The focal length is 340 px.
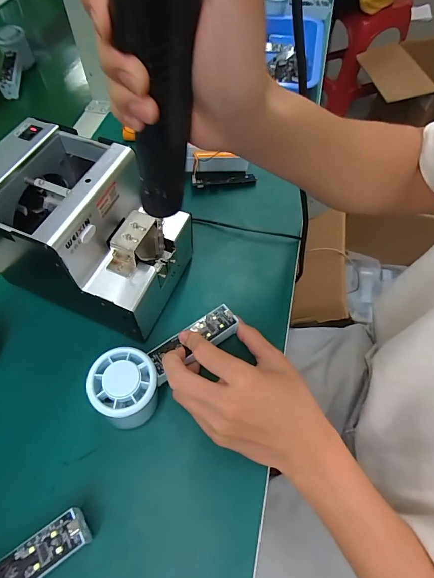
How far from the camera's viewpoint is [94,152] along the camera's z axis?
0.314 m

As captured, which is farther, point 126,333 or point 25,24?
point 25,24

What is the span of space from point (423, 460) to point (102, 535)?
27.1 centimetres

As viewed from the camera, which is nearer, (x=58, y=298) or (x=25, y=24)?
(x=58, y=298)

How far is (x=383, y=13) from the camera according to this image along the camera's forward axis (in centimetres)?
140.9

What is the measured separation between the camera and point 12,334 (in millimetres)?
366

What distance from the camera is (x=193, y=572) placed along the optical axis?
283 mm

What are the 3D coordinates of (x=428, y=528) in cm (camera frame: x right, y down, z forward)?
(16.2, 18.5, 29.1)

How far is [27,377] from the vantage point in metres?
0.349

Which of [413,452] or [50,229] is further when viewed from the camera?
[413,452]

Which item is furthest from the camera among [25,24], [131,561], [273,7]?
[25,24]

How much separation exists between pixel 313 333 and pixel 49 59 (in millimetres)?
1230

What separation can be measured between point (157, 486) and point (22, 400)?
0.516 ft

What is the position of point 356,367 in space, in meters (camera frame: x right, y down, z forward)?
(0.185, 0.103, 0.482)

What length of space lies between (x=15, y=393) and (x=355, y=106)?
179.3cm

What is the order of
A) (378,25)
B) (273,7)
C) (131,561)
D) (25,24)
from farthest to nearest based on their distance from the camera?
(378,25), (25,24), (273,7), (131,561)

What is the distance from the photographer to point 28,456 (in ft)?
1.033

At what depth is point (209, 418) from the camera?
285mm

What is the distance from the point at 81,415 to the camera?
0.330 metres

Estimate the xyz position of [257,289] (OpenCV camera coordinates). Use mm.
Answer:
(45, -1, 399)

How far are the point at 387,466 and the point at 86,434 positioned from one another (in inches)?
11.24

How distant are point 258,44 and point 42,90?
73.7cm

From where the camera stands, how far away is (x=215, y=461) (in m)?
0.312
